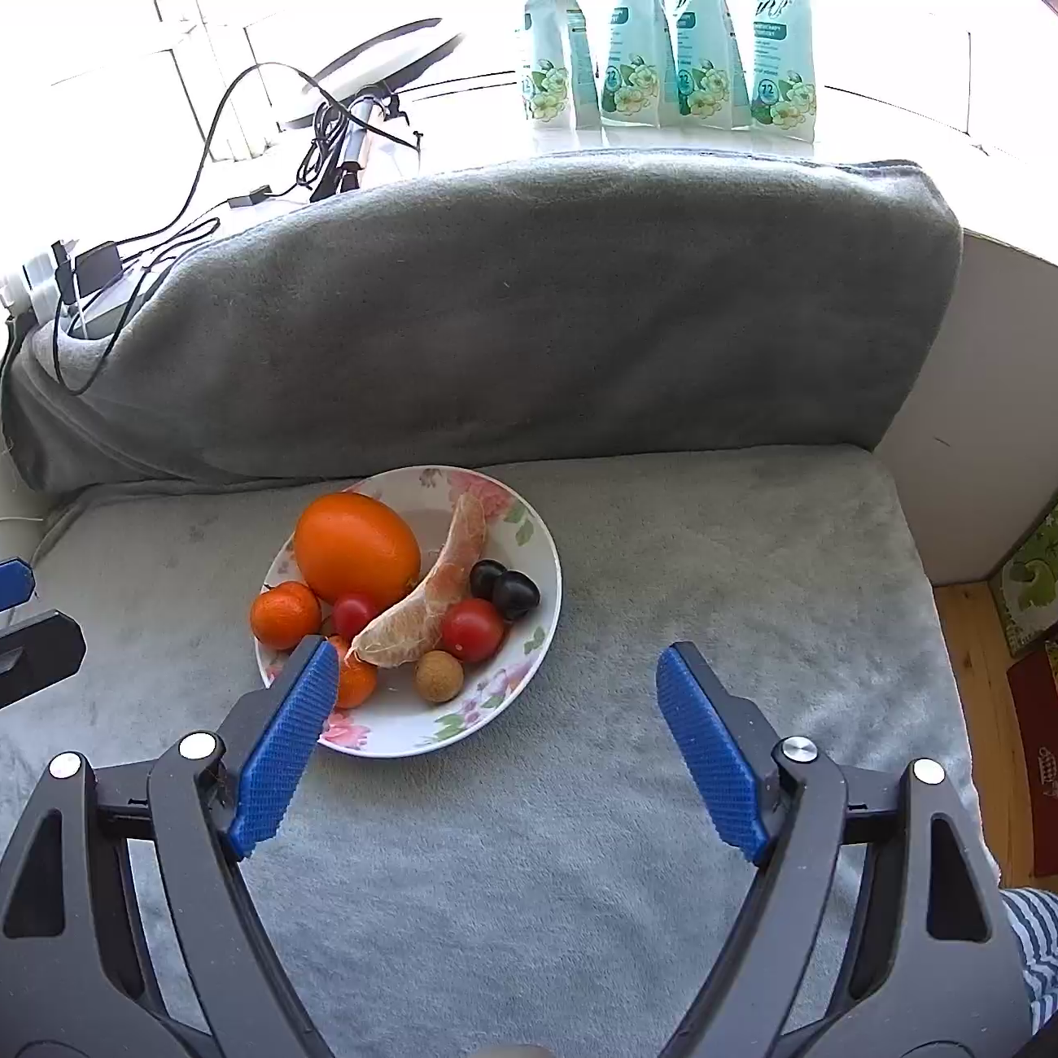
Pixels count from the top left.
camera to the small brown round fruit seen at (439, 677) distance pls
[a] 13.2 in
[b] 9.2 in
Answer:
b
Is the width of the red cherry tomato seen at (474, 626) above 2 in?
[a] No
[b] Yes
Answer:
a
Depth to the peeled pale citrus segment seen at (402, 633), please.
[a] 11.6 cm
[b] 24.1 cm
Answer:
b
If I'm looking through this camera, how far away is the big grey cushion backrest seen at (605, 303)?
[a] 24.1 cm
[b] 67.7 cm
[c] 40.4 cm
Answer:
a
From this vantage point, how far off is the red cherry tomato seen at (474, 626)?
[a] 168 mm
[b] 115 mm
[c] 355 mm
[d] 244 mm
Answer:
d
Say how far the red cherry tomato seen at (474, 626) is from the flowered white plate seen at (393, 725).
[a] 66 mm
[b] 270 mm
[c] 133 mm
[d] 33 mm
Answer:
a
